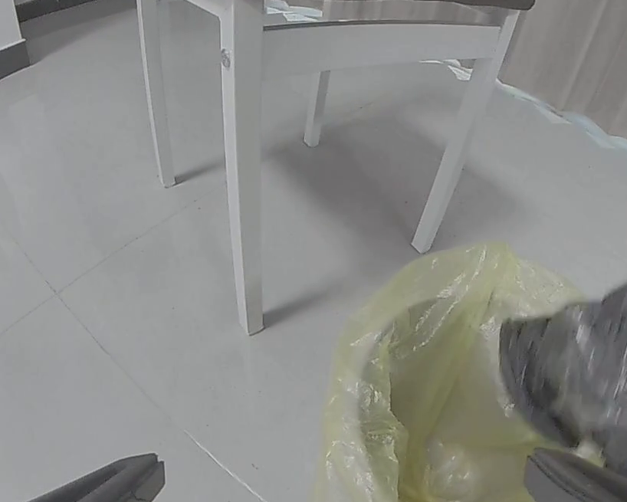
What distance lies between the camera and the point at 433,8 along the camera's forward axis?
1.339m

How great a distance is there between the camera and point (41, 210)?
2.208 ft

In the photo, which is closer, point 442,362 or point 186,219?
point 442,362

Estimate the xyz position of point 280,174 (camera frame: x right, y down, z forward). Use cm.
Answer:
(-6.8, -15.6, 80.3)

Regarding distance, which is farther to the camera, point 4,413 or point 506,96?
point 506,96

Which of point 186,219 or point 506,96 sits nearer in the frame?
point 186,219

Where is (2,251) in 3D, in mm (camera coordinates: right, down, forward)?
(-547, -3, 597)

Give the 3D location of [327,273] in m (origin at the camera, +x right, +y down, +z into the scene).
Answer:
(0.023, 0.037, 0.632)

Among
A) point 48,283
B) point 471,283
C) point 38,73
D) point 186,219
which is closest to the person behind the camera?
point 471,283

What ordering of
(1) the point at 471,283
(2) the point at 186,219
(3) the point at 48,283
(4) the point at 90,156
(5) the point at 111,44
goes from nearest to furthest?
1. (1) the point at 471,283
2. (3) the point at 48,283
3. (2) the point at 186,219
4. (4) the point at 90,156
5. (5) the point at 111,44

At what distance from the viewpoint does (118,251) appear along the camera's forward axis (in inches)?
24.55

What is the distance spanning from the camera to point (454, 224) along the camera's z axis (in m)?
0.752

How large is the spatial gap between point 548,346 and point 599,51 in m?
1.417

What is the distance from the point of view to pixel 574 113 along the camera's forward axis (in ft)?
4.049

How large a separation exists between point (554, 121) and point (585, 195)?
0.459 metres

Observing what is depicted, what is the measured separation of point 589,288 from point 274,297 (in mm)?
596

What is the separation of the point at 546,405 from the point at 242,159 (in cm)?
30.0

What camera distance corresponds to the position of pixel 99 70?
1123 millimetres

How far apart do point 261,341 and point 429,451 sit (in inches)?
10.29

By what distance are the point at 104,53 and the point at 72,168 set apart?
28.71 inches

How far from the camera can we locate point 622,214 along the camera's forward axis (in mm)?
871

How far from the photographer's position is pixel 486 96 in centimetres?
48.2

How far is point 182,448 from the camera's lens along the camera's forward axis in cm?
42.5
